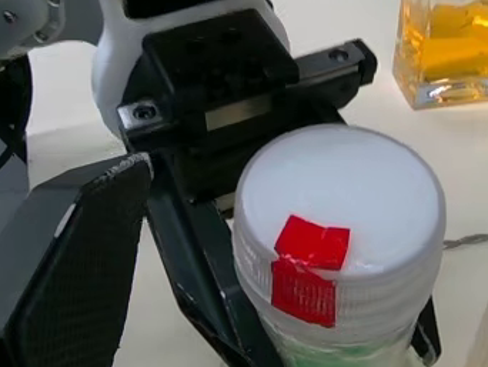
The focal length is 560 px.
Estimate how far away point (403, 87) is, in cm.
44.6
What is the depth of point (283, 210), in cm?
9.5
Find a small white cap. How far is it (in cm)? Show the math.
Pixel: (331, 174)
Edge pixels: (235, 226), (441, 244)
Apparent size = sqrt((441 - 235)**2 + (244 - 226)**2) = 207 px
True size ~ 3.5 cm
Depth = focal length * true size / apparent size = 560 * 3.5 / 207 = 9.5 cm
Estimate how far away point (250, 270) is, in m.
0.10
